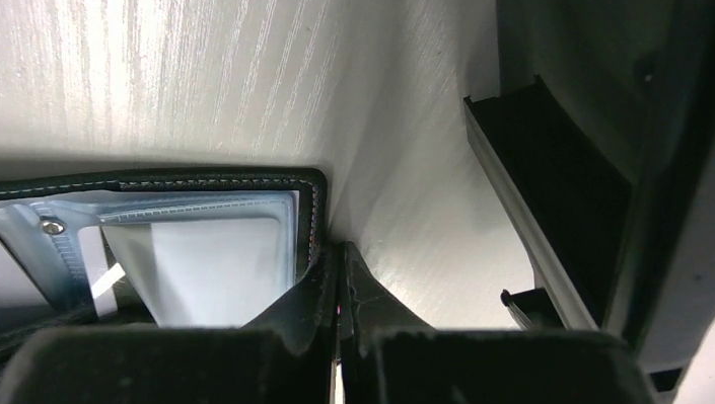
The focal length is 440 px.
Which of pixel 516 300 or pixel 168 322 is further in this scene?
pixel 168 322

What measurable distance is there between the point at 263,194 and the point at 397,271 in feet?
0.201

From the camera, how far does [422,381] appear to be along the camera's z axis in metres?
0.032

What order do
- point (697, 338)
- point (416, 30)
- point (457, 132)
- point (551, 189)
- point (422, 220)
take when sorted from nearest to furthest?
point (697, 338) < point (551, 189) < point (416, 30) < point (457, 132) < point (422, 220)

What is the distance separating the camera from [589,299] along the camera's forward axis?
6.4 centimetres

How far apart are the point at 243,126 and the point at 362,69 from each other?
3.5 cm

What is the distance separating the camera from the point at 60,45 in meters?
0.098

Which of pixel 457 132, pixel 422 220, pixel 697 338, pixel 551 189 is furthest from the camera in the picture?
pixel 422 220

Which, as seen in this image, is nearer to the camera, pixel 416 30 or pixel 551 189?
pixel 551 189

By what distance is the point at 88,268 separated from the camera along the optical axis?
0.438ft

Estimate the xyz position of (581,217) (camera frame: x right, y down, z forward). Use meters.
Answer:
(0.038, 0.003, 0.075)

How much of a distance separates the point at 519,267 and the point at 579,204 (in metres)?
0.096

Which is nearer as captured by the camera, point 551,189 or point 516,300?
point 551,189

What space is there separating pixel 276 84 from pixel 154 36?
0.030m

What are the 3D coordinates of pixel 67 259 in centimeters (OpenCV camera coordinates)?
(-8.9, 1.8, 13.1)

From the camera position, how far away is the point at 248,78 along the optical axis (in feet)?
0.355

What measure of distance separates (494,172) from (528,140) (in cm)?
1.1

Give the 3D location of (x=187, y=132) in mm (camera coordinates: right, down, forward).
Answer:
(-46, -19, 116)

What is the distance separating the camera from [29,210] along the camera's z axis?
11.9cm

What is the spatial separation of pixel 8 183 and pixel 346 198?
9.6cm

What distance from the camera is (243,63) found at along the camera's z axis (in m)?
0.105

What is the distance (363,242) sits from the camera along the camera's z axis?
150 millimetres

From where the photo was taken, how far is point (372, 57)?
4.25 inches
